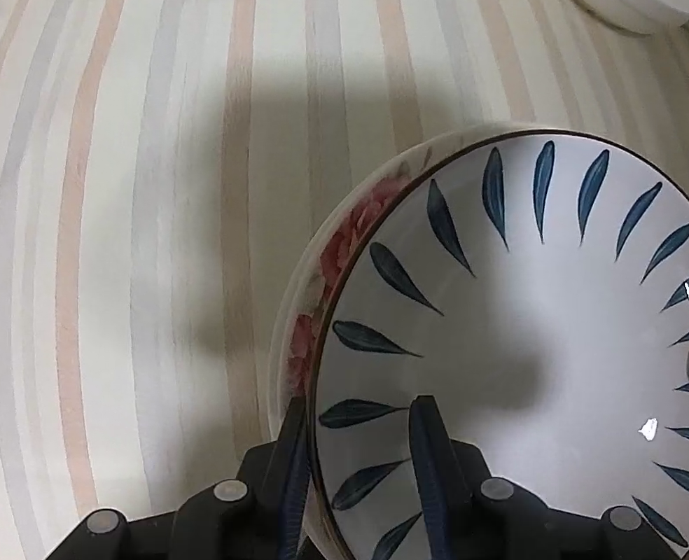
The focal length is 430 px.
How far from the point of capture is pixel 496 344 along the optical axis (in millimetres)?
145

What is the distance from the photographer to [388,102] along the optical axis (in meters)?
0.190

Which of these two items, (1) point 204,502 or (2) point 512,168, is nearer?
(1) point 204,502

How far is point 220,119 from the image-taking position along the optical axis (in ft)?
0.593

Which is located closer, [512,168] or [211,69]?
[512,168]

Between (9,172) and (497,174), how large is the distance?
22.9cm

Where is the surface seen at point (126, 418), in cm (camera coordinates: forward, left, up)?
(15.7, 9.2, -5.8)

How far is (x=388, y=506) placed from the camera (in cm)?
12.3

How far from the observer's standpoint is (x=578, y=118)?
0.202 metres

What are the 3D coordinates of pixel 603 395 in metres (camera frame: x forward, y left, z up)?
(0.145, -0.104, -0.046)

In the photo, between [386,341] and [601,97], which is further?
[601,97]

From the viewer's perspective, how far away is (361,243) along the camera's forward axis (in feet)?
0.425

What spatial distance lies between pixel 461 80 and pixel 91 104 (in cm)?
18.8

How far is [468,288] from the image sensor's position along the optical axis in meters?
0.144

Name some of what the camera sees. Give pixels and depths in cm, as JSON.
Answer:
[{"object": "striped mat", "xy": [112, 157], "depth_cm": 17.3}, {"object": "deeper floral dish", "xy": [318, 269], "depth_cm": 13.2}]

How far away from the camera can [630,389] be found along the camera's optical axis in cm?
14.4

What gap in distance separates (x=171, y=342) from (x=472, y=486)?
13.2 cm

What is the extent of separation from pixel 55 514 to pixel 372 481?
154 millimetres
